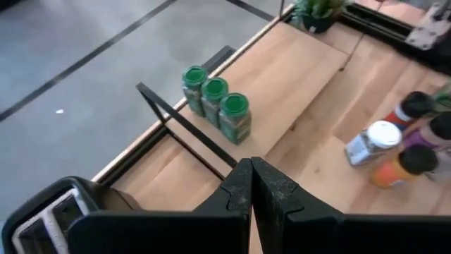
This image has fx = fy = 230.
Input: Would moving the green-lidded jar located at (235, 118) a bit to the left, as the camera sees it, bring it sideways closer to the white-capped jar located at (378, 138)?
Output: no
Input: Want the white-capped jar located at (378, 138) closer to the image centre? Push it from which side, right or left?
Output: right
